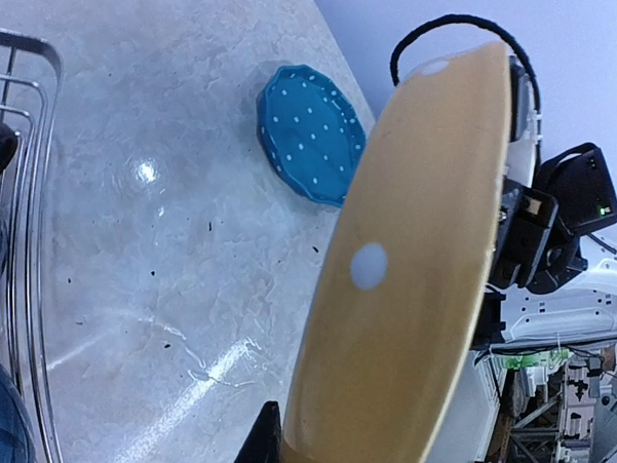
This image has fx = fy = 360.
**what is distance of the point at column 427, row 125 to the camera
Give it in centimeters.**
6.1 cm

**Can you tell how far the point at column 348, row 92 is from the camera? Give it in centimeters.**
56.9 cm

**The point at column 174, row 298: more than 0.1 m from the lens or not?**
yes

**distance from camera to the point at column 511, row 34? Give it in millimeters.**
469 mm

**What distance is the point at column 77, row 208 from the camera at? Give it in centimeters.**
24.2 cm

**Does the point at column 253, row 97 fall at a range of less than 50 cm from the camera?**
yes

